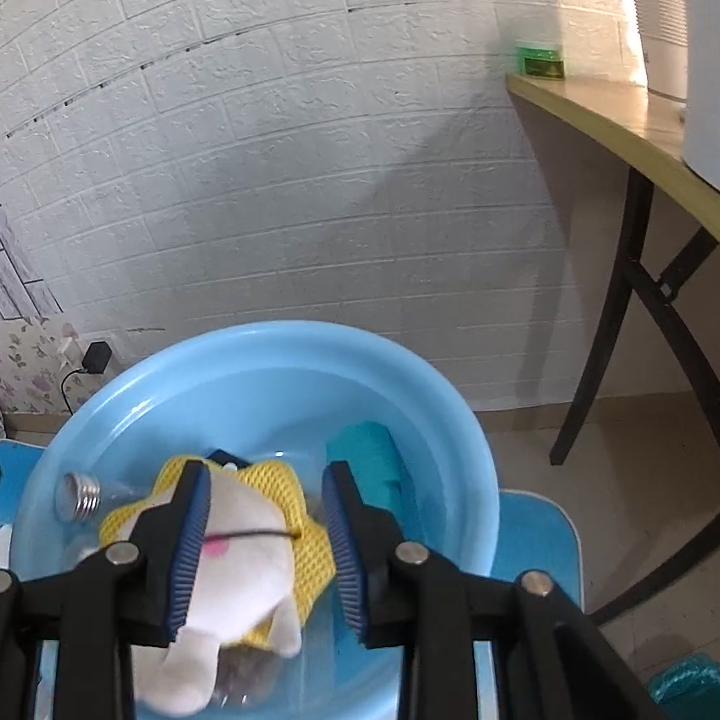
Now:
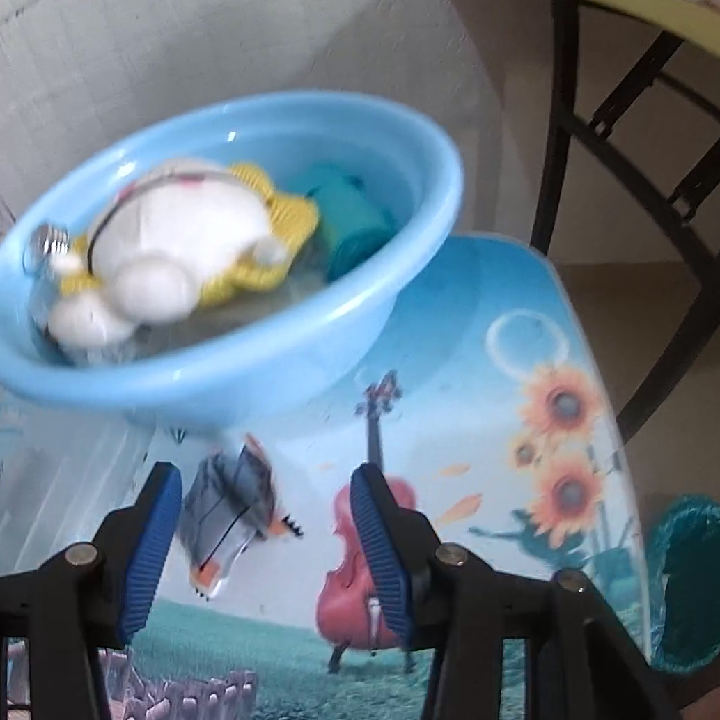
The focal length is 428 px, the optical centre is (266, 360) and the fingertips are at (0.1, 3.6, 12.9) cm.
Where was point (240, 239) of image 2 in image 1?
[260, 611]
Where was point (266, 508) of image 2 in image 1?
out of view
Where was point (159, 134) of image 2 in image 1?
[196, 350]
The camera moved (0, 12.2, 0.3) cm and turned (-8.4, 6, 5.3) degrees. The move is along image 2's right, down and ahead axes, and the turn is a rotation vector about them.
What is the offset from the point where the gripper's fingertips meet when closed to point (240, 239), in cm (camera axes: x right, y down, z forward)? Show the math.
Match in image 1: (260, 611)
Lens distortion: too large to triangulate
Depth ≈ 15.5 cm
Right of the camera = (x - centre x) × depth / focal length = (240 - 266) × 15.5 / 428 = -0.9 cm
Down from the camera = (y - centre y) × depth / focal length = (239 - 360) × 15.5 / 428 = -4.4 cm
From the fingertips = (right, down, depth) - fingertips = (-0.9, -4.4, 15.5) - (0.1, 3.6, 12.9) = (-1.0, -8.0, 2.6) cm
Would closing now pinch that exact spot? no
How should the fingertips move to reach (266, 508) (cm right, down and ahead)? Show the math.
Match in image 1: out of view, so can't triangulate
Depth ≈ 15.0 cm
Right of the camera ≈ 0.0 cm
Down from the camera ≈ 5.4 cm
From the fingertips = (right, down, depth) - fingertips = (0.0, 5.4, 15.0) - (0.1, 3.6, 12.9) = (-0.1, 1.8, 2.1) cm
Would closing now pinch that exact spot? no
